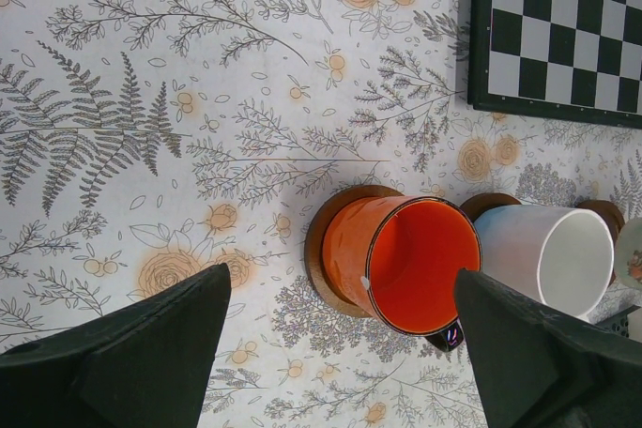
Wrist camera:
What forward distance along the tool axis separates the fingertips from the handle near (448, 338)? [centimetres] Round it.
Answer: It's 4 centimetres.
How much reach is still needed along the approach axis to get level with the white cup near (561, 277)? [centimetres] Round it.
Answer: Roughly 11 centimetres ahead of the tips.
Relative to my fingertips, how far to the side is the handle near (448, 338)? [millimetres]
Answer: Something like 72 millimetres to the right.
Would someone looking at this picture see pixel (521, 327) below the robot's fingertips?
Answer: Yes.
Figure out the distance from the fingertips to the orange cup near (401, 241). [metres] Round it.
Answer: Distance is 0.19 metres.
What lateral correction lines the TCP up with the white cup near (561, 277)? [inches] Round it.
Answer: For the white cup near (561, 277): 7 inches to the right.
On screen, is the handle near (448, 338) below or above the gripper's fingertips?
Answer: In the image, the handle near (448, 338) is below the gripper's fingertips.
